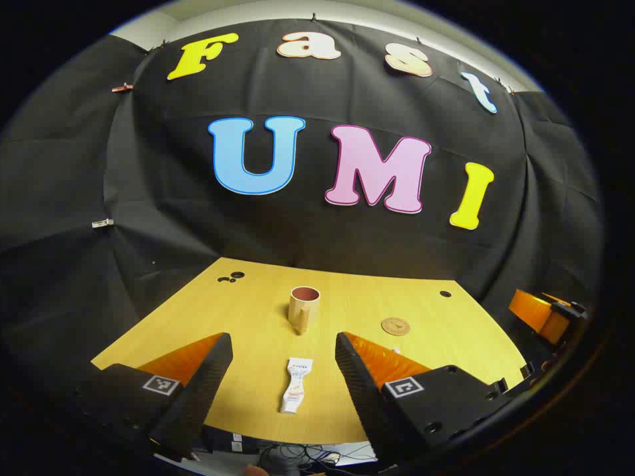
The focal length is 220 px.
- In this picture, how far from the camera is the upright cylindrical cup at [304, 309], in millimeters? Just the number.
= 444
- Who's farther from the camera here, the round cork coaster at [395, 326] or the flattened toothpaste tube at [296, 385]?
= round cork coaster
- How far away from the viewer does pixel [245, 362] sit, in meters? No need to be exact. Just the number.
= 0.35
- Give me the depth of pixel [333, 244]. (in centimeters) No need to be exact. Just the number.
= 77
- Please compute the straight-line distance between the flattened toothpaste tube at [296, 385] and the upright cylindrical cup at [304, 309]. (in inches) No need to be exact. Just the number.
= 8
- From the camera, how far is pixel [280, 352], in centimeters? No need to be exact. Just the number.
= 40
